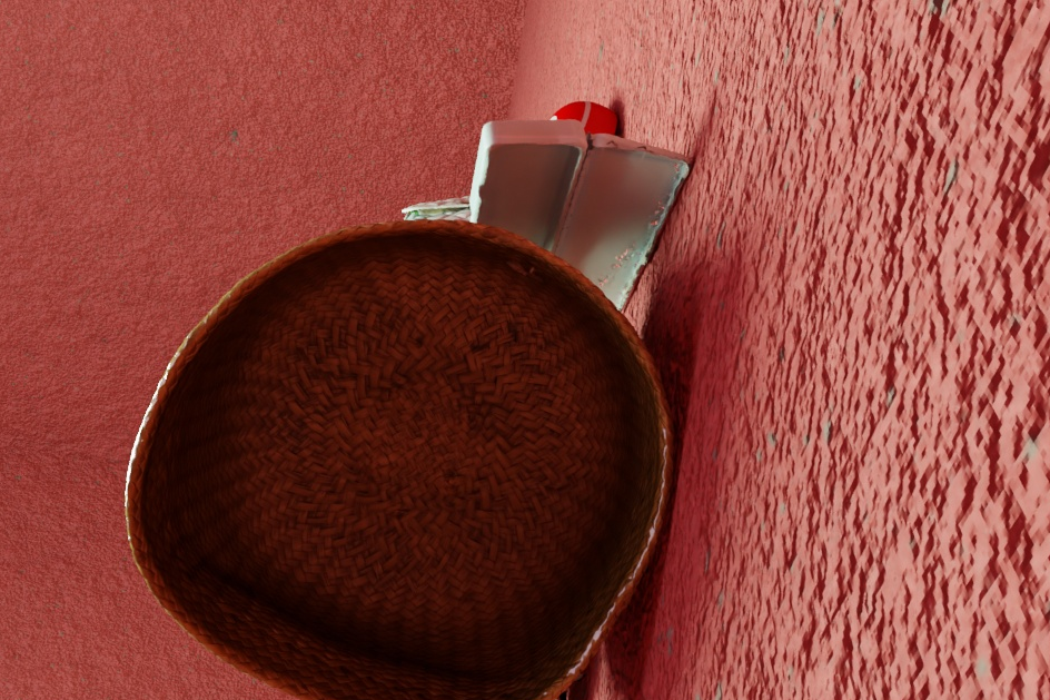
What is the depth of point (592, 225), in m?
0.692
